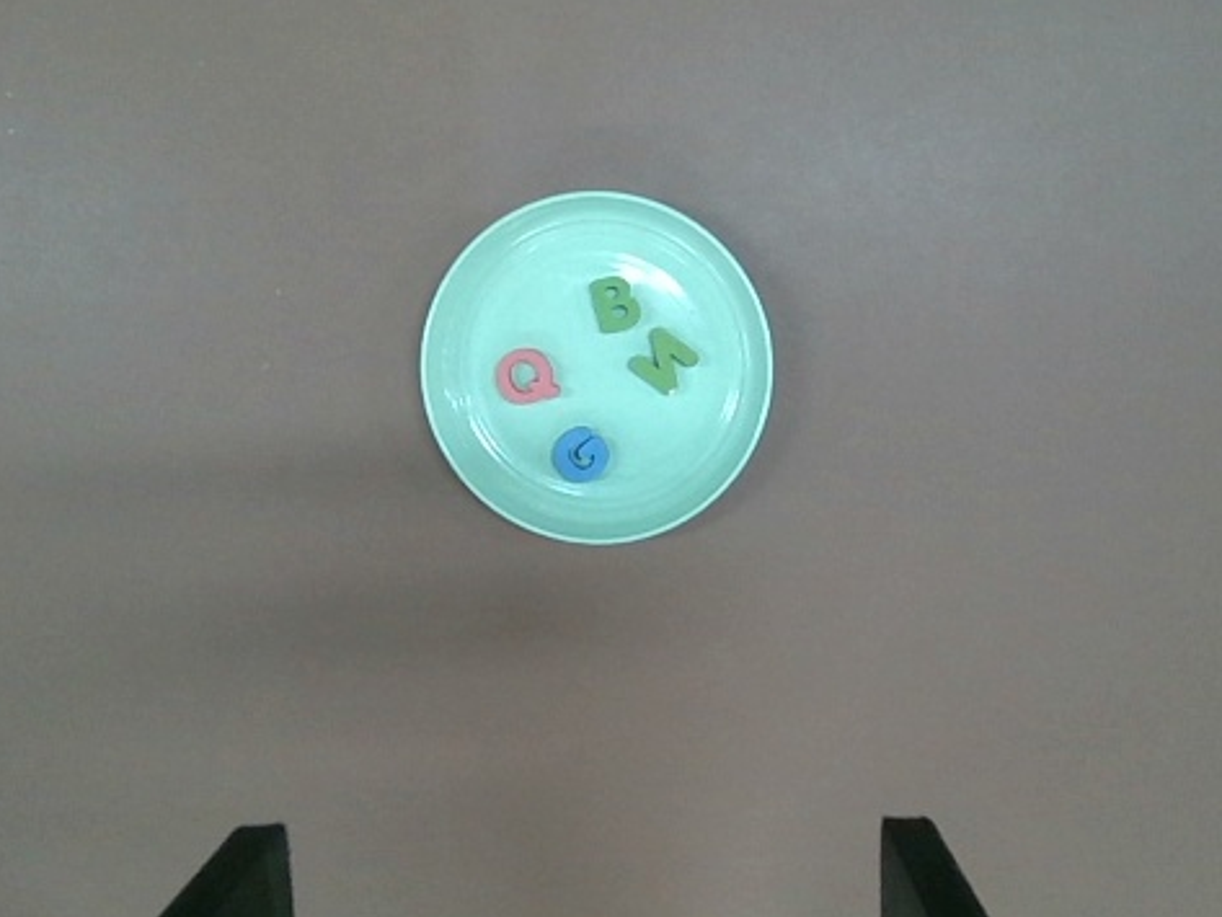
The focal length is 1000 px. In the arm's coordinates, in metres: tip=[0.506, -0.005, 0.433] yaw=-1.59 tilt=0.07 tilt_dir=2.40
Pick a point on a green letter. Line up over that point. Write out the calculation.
Green letter: pixel (673, 352)
Where the gripper would land: (658, 453)
Error right in the picture ≈ 0.009 m
Error up in the picture ≈ 0.059 m
Picture right, in the arm's axes = (cos(yaw), sin(yaw)) = (cos(-1.59), sin(-1.59)) = (-0.019, -1.000)
Picture up, in the arm's axes = (-sin(yaw), cos(yaw)) = (1.000, -0.019)
Move = error right · picture right + error up · picture up = 0.009 · (-0.019, -1.000) + 0.059 · (1.000, -0.019) = (0.059, -0.010) m
Goal = tip + move = (0.506, -0.005) + (0.059, -0.010) = (0.565, -0.015) m
Length of the move = √(0.059² + (-0.010)²) = 0.060 m
Lined up already (within 0.02 m)? 0.060 ≥ 0.02, so no
